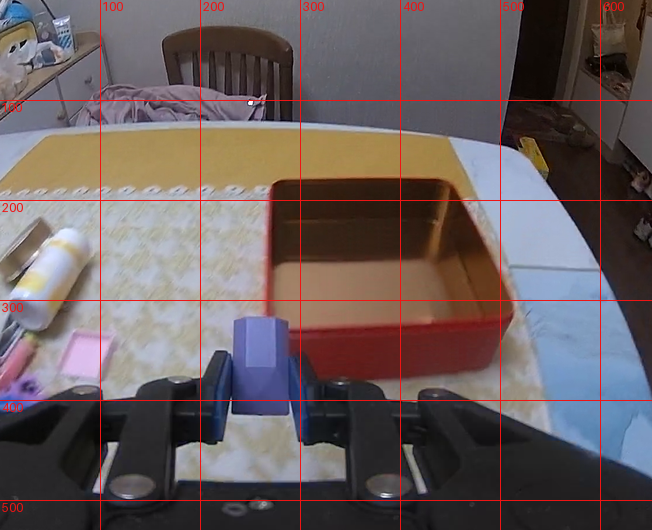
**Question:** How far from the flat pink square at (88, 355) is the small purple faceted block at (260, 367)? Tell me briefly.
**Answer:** roughly 26.3 cm

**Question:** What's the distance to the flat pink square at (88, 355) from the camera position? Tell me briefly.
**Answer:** 31.6 cm, roughly.

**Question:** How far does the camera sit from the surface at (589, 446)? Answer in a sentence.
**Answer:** Its depth is about 27.9 cm.

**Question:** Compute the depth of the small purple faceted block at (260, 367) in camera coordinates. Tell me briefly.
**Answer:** 12.6 cm.

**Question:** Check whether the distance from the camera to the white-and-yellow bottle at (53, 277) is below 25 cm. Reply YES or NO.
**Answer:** NO

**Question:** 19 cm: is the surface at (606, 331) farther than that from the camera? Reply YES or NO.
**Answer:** YES

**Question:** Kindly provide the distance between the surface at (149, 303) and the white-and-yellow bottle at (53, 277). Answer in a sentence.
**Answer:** My estimate is 9.2 cm.

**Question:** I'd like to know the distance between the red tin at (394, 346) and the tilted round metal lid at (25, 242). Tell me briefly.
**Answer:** roughly 34.9 cm

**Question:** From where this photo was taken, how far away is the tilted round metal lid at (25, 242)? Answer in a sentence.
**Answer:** It's roughly 34.7 cm from the lens.

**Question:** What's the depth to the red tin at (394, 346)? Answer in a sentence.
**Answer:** It's roughly 29.5 cm from the lens.

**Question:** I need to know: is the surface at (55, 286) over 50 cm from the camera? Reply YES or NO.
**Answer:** NO

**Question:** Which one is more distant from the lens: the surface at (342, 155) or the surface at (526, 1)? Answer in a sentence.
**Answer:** The surface at (526, 1) is farther.

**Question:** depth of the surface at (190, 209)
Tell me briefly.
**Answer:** 47.1 cm, roughly.

